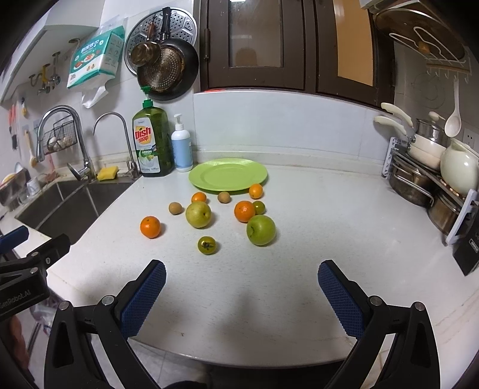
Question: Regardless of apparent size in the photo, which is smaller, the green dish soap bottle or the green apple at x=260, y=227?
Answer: The green apple

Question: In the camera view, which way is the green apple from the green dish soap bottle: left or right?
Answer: Right

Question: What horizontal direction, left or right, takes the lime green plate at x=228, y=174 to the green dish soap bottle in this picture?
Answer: Left

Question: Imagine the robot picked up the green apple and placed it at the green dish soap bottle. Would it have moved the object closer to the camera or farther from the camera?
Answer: Farther

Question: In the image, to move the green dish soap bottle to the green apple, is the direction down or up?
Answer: Down

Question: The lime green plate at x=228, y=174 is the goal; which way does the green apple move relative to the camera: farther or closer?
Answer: Farther

